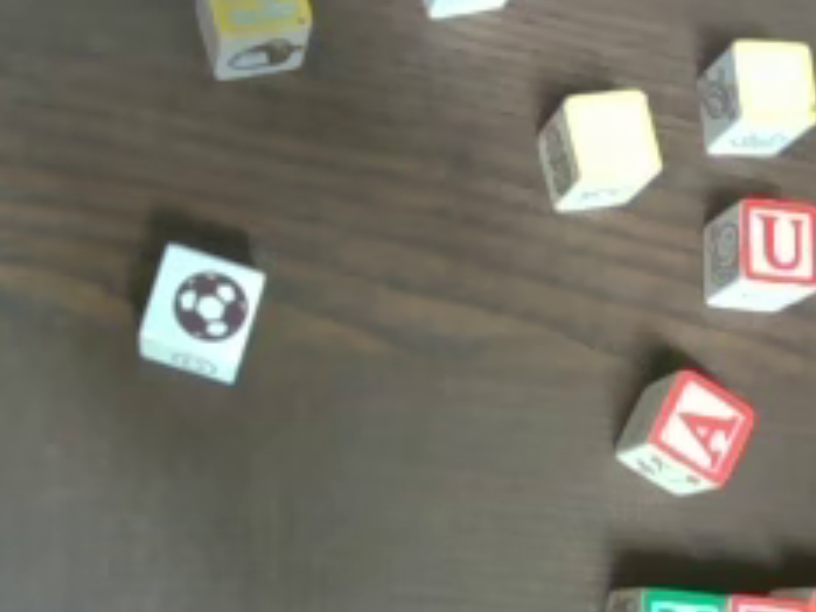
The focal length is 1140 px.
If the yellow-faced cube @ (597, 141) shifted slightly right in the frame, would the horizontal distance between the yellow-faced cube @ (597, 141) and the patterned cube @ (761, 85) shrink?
Yes.
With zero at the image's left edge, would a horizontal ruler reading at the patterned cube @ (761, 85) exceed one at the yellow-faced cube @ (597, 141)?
Yes.
